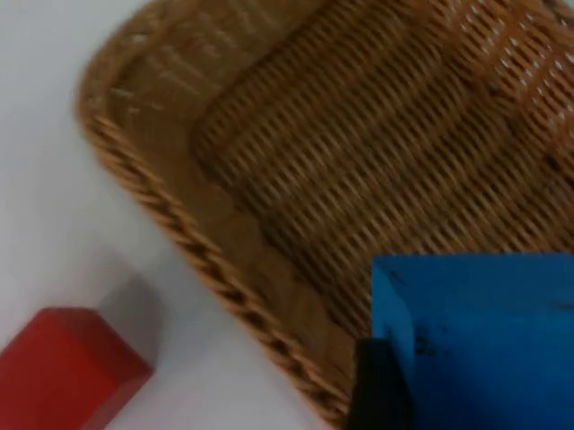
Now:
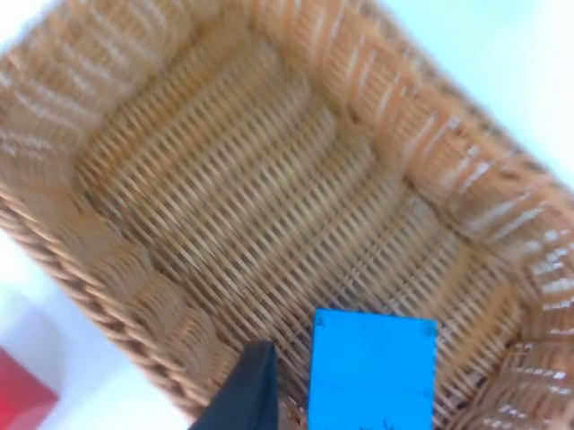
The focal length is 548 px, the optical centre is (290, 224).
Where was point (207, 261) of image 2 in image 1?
[320, 235]
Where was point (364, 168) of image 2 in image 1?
[499, 145]
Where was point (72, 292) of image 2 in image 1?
[192, 258]
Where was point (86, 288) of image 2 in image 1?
[207, 253]
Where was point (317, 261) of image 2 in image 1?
[443, 241]
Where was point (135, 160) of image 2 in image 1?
[252, 130]
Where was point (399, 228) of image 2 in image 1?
[538, 210]
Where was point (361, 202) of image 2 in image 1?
[495, 179]
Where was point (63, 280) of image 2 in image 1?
[183, 245]
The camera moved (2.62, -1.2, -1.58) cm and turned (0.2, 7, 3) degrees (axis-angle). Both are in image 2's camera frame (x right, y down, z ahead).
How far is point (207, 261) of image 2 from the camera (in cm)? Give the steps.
Match in image 1: (320, 235)
Lens distortion: small
Without the rotation = (320, 235) rotated by (-0.2, -7, -3) degrees = (254, 237)
Disparity in x = 254 - 207 = 47 px
Pixels from centre = 254 - 290 = -36 px
Depth = (focal length * move right - pixels from centre * move ahead) / disparity = (548 * 2.62 - (-36) * (-1.58)) / 47 = (1435.76 - 56.88) / 47 = 1378.88 / 47 = 29.3 cm
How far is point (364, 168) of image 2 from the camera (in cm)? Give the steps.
Match in image 1: (499, 145)
Lens distortion: small
Without the rotation = (499, 145) rotated by (-0.2, -7, -3) degrees = (421, 141)
Disparity in x = 421 - 364 = 57 px
Pixels from centre = 421 - 290 = 131 px
Depth = (focal length * move right - pixels from centre * move ahead) / disparity = (548 * 2.62 - 131 * (-1.58)) / 57 = (1435.76 - (-206.98)) / 57 = 1642.74 / 57 = 28.8 cm
